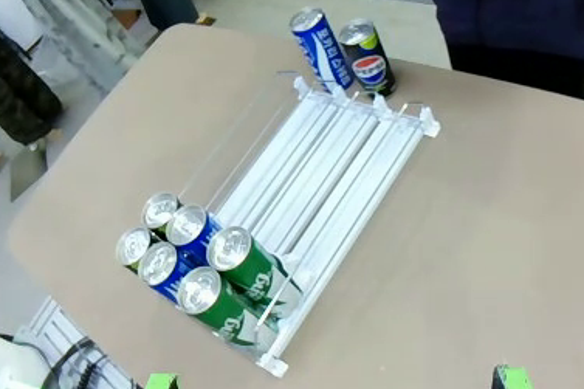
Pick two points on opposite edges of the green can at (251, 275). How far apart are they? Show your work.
Physical size ≈ 4.9 cm
Opposite edges: (239, 289), (270, 255)
Apparent size = √((270 - 239)² + (289 - 255)²) = 46 px
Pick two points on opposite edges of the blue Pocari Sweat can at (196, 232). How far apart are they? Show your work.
Physical size ≈ 4.9 cm
Opposite edges: (181, 250), (210, 216)
Apparent size = √((210 - 181)² + (250 - 216)²) = 45 px
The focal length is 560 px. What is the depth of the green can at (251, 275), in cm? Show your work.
Depth = focal length × physical size / apparent size = 560 × 4.9 / 46 = 59.7 cm
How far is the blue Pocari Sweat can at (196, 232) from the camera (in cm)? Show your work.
Depth = focal length × physical size / apparent size = 560 × 4.9 / 45 = 61.0 cm
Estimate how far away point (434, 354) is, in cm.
57.8
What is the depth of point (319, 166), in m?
0.766
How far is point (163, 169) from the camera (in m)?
0.893
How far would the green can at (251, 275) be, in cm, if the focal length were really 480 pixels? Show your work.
Depth = focal length × physical size / apparent size = 480 × 4.9 / 46 = 51.1 cm
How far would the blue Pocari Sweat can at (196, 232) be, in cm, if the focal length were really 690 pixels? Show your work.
Depth = focal length × physical size / apparent size = 690 × 4.9 / 45 = 75.1 cm
